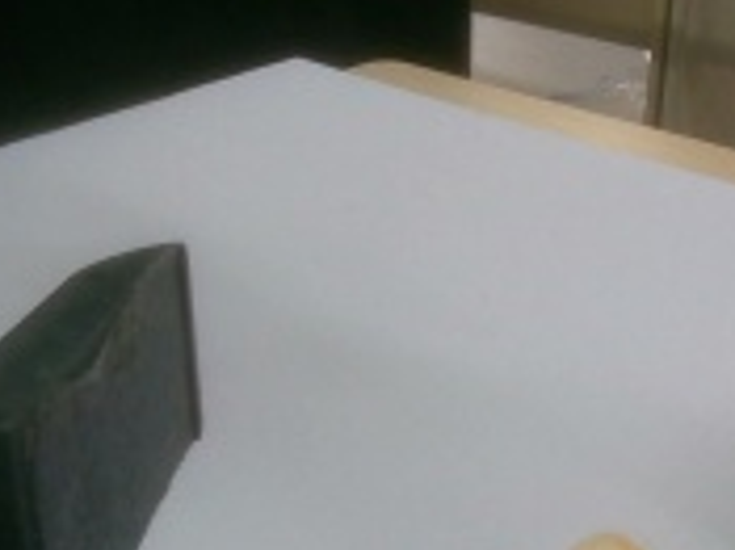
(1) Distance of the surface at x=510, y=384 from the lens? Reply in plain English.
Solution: From where the picture was taken, the surface at x=510, y=384 is about 35.8 cm away.
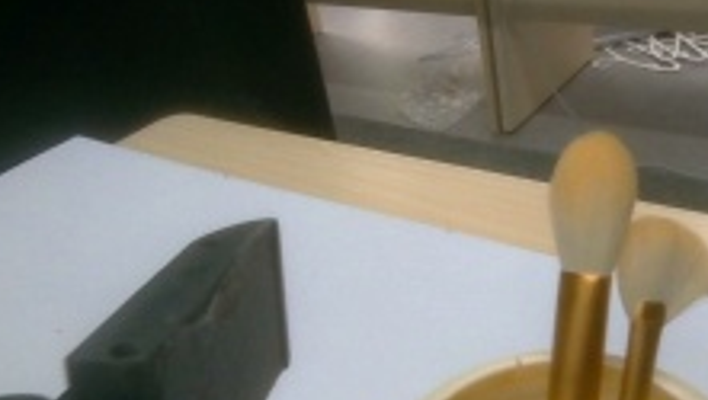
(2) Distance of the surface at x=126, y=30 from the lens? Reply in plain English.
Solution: From where the picture was taken, the surface at x=126, y=30 is about 132.7 cm away.
